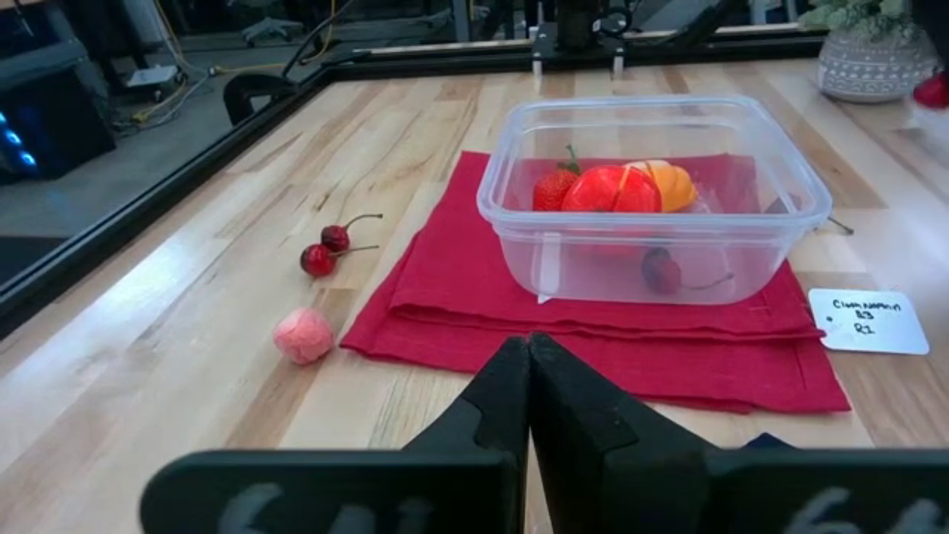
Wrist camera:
Looking at a transparency of this image from the side where it reads correctly, is the small white label card seen at column 868, row 321 to the right or left?
right
If we want the tupperware seen at column 574, row 252 and the small white label card seen at column 868, row 321 less likely to touch, which way should the small white label card seen at column 868, row 321 be nudged sideways in the picture, right or left?
right
Suppose the right arm holds the small white label card seen at column 868, row 321 and the left arm holds the tupperware seen at column 574, row 252, each across its width. Which arm has its fingers farther apart, right arm or left arm?
left arm
Suppose the robot's fingers can barely span the small white label card seen at column 868, row 321. Would they span the tupperware seen at column 574, row 252?
no
